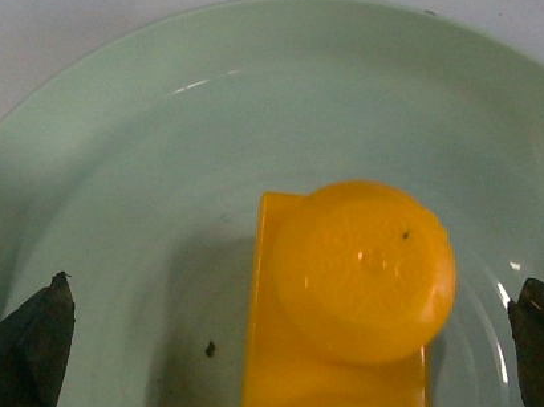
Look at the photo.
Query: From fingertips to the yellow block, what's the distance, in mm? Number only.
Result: 25
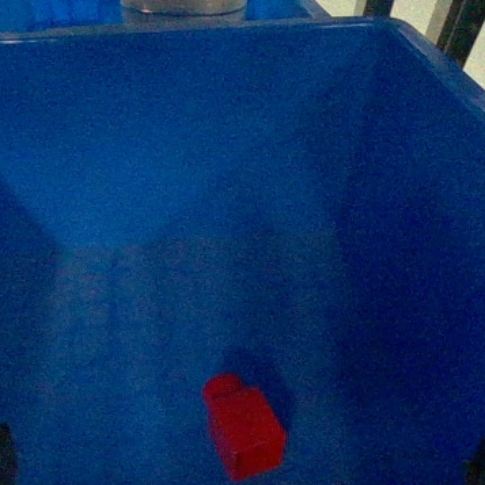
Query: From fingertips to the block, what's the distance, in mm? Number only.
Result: 204
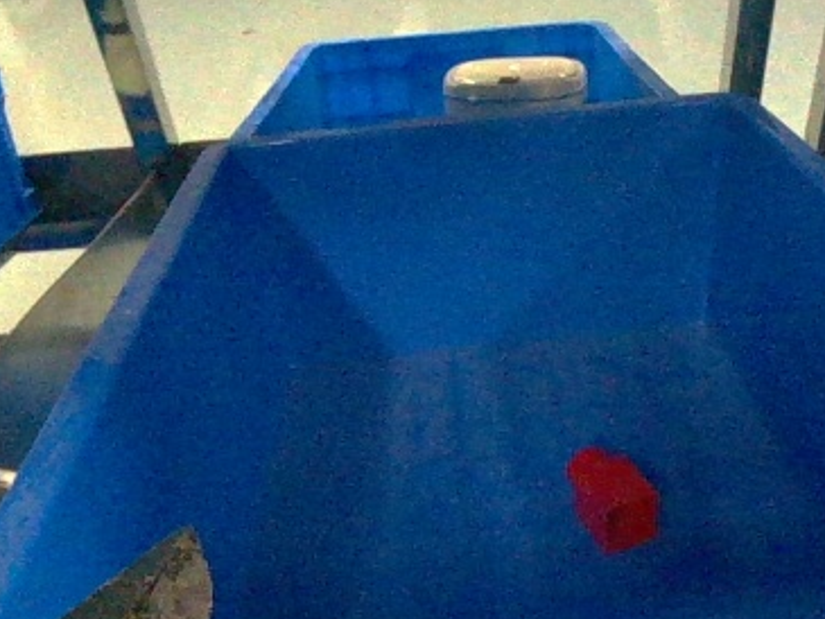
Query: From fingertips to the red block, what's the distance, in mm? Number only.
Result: 384
